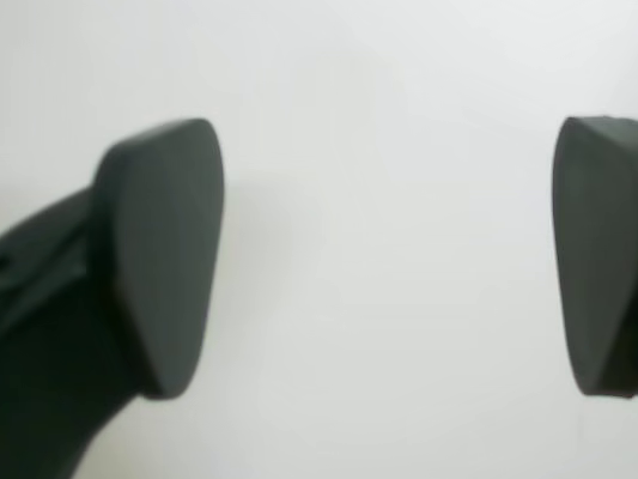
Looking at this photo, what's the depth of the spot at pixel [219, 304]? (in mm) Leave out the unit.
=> 207
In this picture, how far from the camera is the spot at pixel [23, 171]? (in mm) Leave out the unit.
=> 218
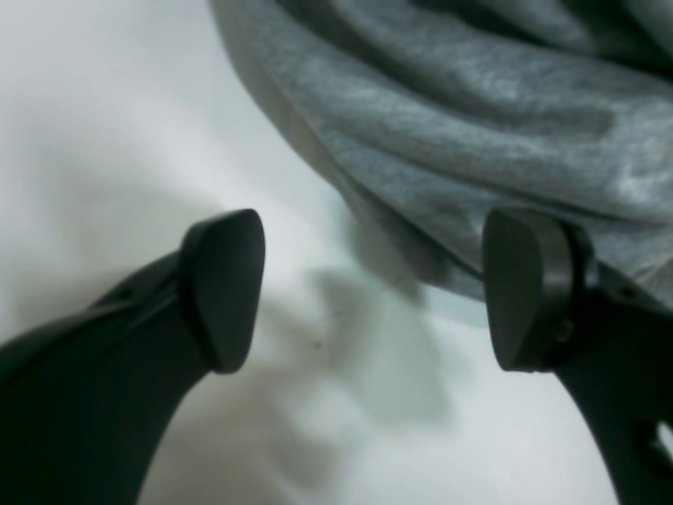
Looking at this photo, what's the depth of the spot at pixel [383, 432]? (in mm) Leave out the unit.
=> 143
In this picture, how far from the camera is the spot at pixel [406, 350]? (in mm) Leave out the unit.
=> 149
